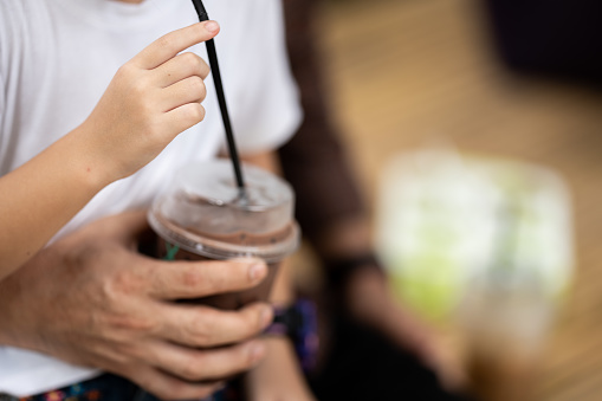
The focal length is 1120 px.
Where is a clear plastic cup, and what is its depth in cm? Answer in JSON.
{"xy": [226, 221], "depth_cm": 72.8}
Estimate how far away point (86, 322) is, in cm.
72.5
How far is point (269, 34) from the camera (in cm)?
85.3
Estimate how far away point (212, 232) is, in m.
0.727
